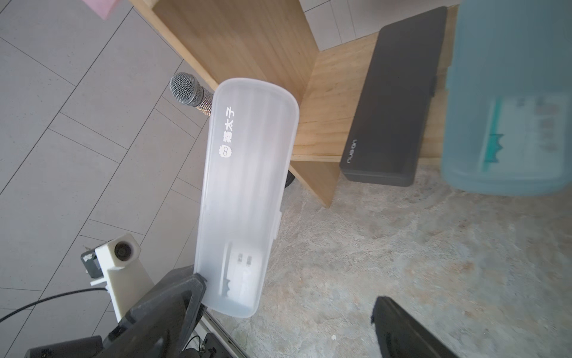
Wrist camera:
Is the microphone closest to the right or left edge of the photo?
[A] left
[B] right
A
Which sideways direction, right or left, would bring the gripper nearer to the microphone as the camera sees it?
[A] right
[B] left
B
